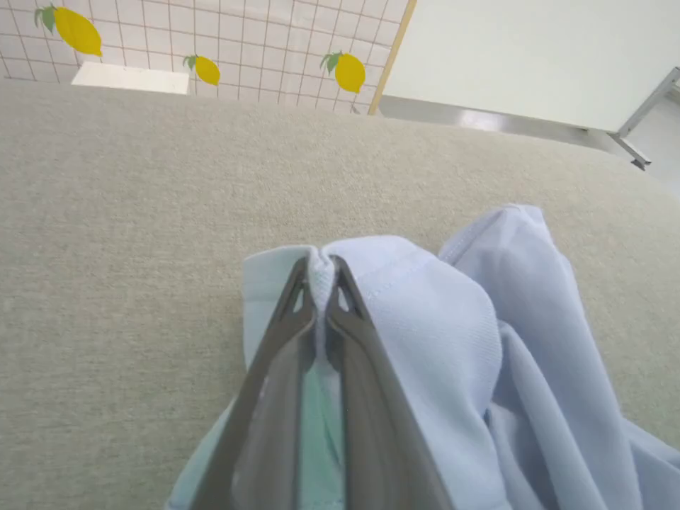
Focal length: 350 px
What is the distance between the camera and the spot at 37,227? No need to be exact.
around 0.18 m
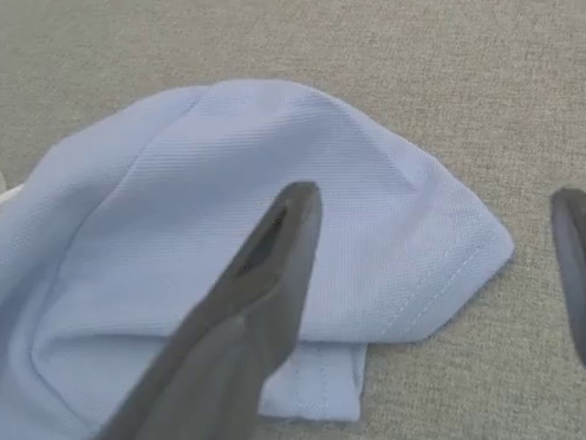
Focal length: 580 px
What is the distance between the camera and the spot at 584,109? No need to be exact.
around 0.21 m
